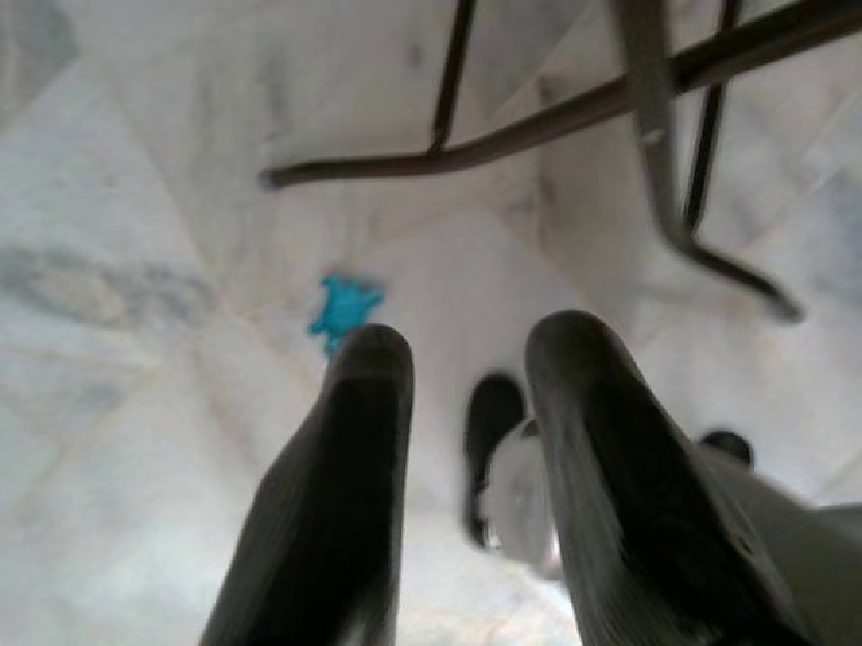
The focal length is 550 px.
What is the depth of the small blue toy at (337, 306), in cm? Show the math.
True size ≈ 8.5 cm
Edge pixels: (310, 334), (361, 283)
Apparent size = √((361 − 310)² + (334 − 283)²) = 72 px
Depth = focal length × true size / apparent size = 550 × 8.5 / 72 = 64.9 cm
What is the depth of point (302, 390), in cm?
64.1
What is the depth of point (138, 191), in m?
0.641
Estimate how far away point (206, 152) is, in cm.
64.4
